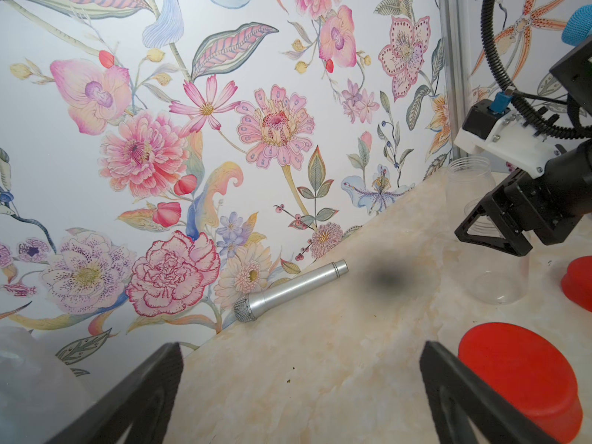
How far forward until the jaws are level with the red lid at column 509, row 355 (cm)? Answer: 5.5 cm
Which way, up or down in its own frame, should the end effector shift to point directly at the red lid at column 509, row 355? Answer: down
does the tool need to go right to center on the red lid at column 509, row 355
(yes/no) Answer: yes
